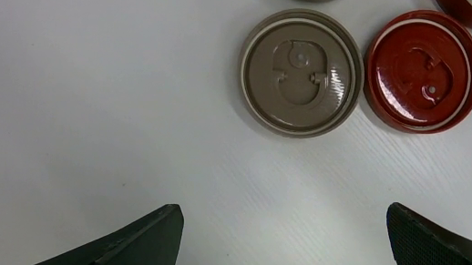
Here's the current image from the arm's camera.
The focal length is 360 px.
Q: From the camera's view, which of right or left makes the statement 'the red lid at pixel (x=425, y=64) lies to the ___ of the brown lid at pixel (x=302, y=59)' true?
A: right
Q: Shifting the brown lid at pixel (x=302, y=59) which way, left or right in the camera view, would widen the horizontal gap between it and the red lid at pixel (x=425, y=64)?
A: left
